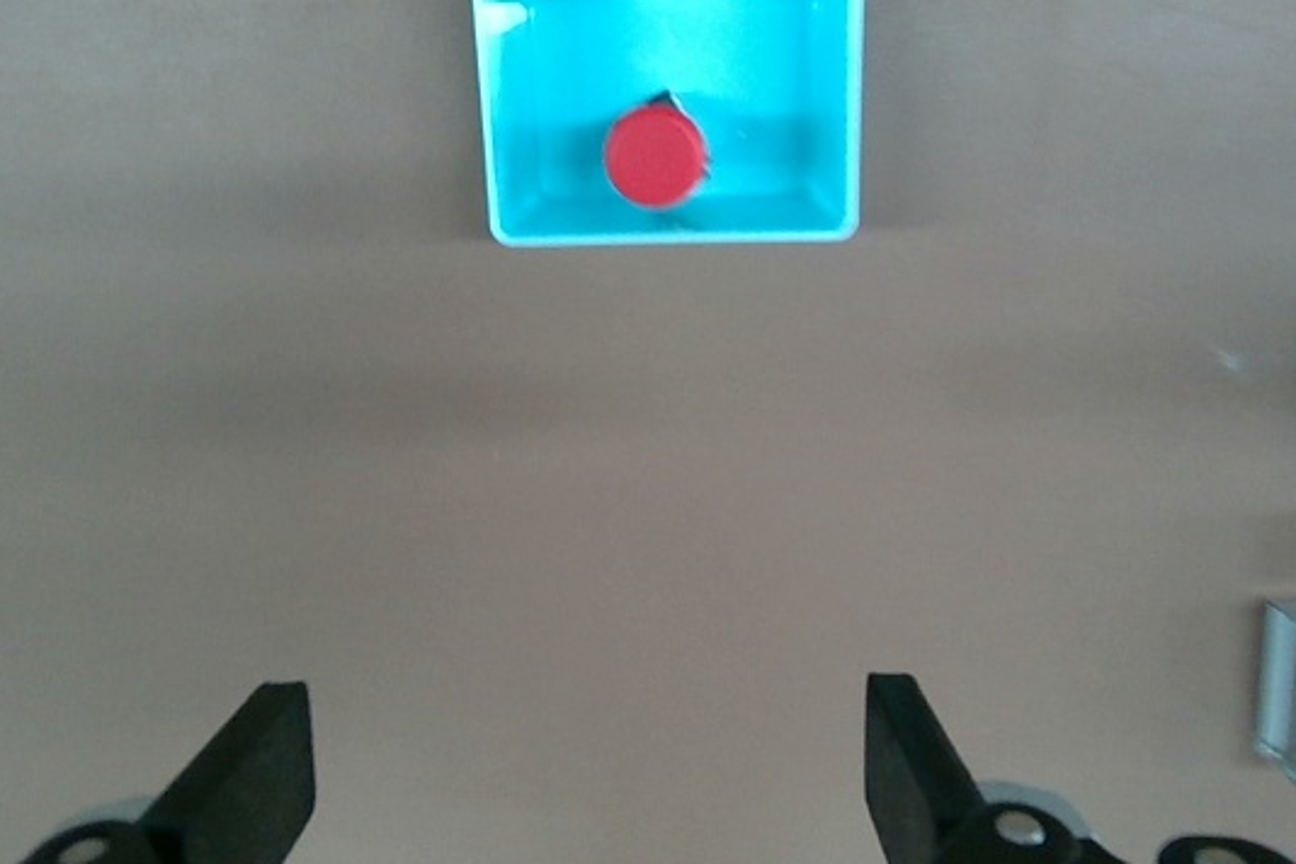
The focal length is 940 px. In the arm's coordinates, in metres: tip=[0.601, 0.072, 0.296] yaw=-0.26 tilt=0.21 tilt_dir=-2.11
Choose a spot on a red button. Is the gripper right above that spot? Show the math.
Red button: pixel (658, 158)
Spot straight below the gripper: (665, 297)
Offset right in the picture ≈ 0.003 m
Offset up in the picture ≈ 0.072 m
Picture right, in the arm's axes = (cos(yaw), sin(yaw)) = (cos(-0.26), sin(-0.26)) = (0.966, -0.257)
Picture up, in the arm's axes = (-sin(yaw), cos(yaw)) = (0.257, 0.966)
Move = offset right × picture right + offset up × picture up = 0.003 × (0.966, -0.257) + 0.072 × (0.257, 0.966) = (0.021, 0.069) m
Target = tip + move = (0.601, 0.072) + (0.021, 0.069) = (0.622, 0.141) m
Distance to move = √(0.021² + 0.069²) = 0.072 m
Lined up (within 0.02 m)? 0.072 ≥ 0.02, so no
